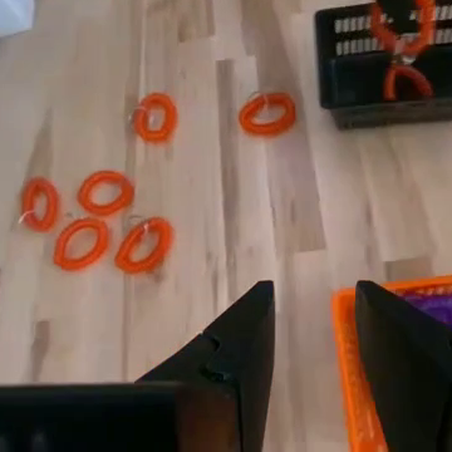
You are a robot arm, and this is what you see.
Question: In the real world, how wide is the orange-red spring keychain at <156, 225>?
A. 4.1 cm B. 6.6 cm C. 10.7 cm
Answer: A

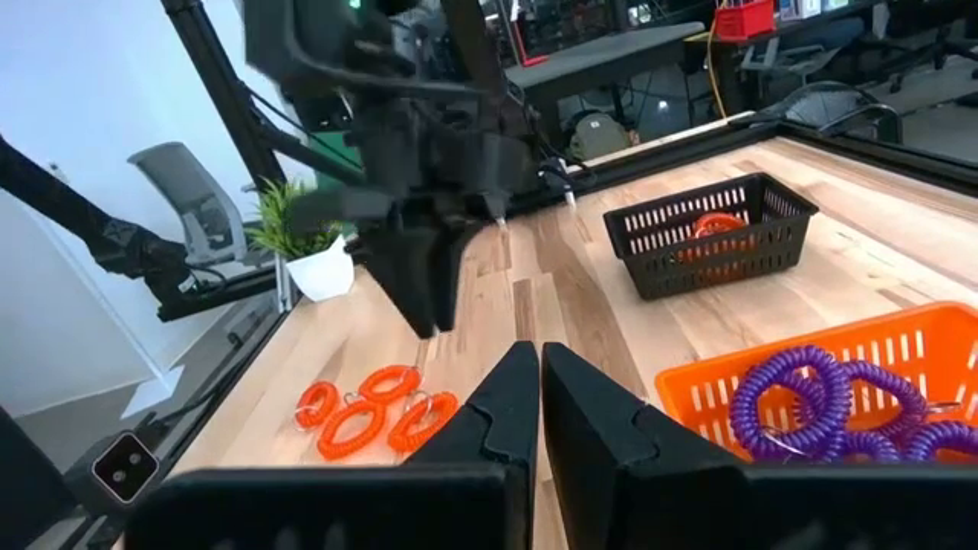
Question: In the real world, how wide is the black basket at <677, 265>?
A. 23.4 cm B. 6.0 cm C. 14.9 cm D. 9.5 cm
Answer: C

